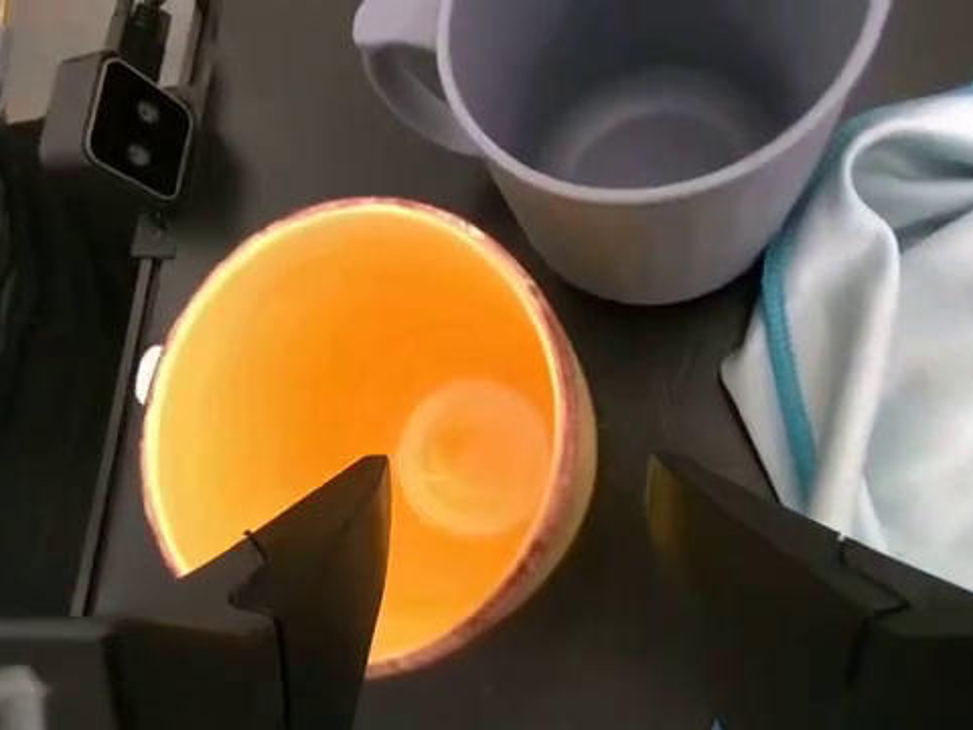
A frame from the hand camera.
the orange mug at 367,341 along-axis offset from the gripper tips: 6.3cm.
the light blue cloth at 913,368 along-axis offset from the gripper tips: 5.9cm.
the grey-blue mug at 643,110 along-axis offset from the gripper tips: 13.5cm.
